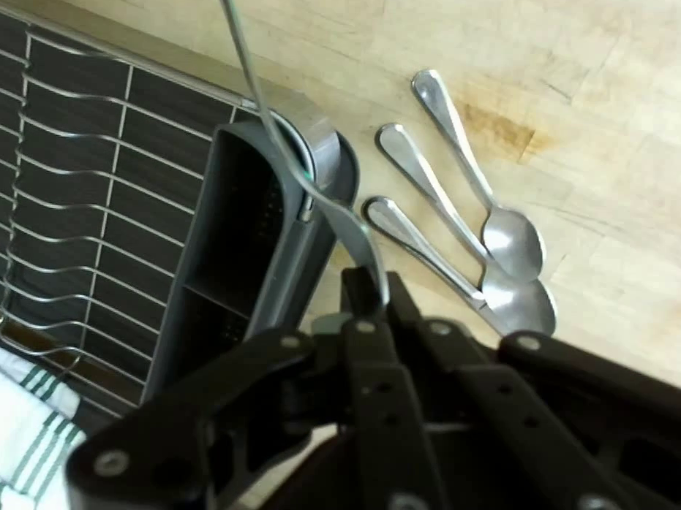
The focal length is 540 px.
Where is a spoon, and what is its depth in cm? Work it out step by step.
Position in the image: (512, 240)
Opposite edges: (412, 82), (536, 277)
Size in pixels = √((536 - 412)² + (277 - 82)²) = 231 px
Real size ≈ 16.8 cm
Distance from the camera = focal length × real size / size in pixels = 540 × 16.8 / 231 = 39.3 cm
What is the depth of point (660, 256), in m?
0.366
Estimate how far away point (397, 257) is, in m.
0.430
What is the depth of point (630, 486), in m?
0.080
